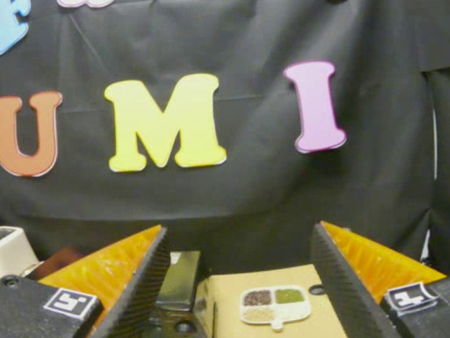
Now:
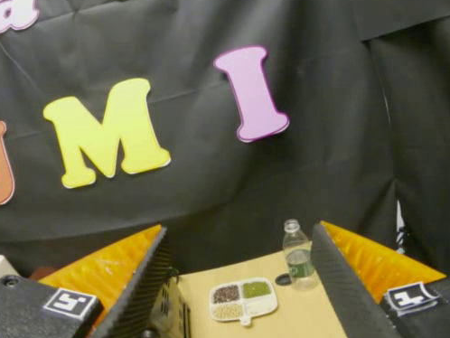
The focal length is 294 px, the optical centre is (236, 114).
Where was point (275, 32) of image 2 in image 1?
[344, 52]
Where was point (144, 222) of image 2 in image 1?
[183, 217]
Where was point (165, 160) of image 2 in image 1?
[221, 158]
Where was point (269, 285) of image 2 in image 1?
[303, 293]
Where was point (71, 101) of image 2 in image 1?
[136, 85]
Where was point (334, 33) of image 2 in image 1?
[398, 61]
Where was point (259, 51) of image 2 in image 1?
[328, 68]
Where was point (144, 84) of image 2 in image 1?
[212, 81]
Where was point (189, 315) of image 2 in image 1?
[217, 315]
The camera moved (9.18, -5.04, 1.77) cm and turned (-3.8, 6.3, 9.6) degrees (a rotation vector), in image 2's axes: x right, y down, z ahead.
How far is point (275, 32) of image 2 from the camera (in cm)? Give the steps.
Same point in image 1: (344, 52)
Lens distortion: too large to triangulate
Depth ≈ 95.4 cm
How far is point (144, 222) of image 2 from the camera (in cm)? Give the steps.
Same point in image 1: (183, 217)
Lens distortion: too large to triangulate
Depth ≈ 80.0 cm
